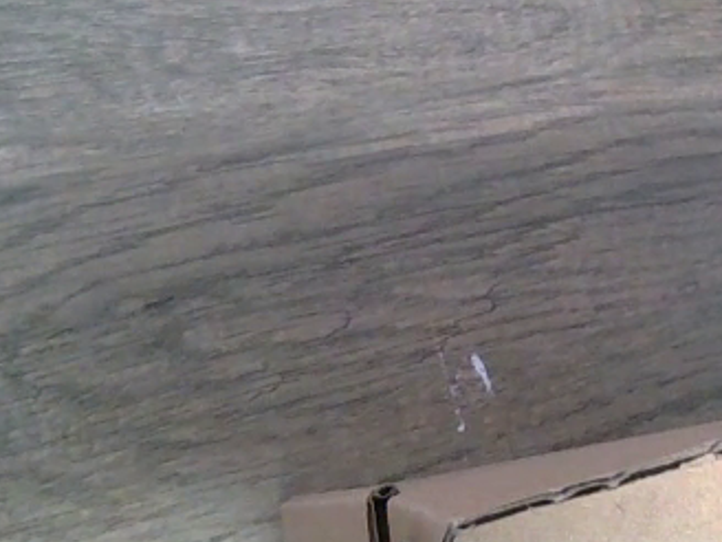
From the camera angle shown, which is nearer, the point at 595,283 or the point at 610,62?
the point at 595,283

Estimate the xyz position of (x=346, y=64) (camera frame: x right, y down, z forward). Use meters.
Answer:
(-0.004, -0.066, 0.278)

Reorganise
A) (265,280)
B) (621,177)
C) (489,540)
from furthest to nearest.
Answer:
(621,177) → (265,280) → (489,540)

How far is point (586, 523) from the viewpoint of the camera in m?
0.103

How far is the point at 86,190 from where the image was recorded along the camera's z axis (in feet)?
0.828

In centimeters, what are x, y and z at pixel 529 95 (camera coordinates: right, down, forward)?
(5.6, -5.8, 28.6)

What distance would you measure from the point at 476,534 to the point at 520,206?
7.28 inches

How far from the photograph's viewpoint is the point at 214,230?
0.836 ft

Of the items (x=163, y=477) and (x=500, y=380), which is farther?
(x=500, y=380)

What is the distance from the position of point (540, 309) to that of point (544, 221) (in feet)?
0.097

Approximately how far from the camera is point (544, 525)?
0.102 metres

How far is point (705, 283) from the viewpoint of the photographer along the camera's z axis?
0.275 meters

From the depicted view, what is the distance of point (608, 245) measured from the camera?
273 millimetres

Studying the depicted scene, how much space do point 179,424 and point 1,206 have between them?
0.079m

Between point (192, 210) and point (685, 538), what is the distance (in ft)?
0.597

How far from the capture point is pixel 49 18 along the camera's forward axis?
0.877 feet

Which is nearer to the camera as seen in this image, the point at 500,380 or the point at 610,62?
the point at 500,380

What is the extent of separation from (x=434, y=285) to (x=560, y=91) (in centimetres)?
8.4

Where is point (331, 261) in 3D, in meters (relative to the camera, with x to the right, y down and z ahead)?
(-0.008, -0.003, 0.257)

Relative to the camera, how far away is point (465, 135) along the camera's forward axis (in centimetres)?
27.8

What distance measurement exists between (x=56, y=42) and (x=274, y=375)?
12.0 centimetres

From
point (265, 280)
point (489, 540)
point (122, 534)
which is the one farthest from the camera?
point (265, 280)

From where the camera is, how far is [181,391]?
0.239m
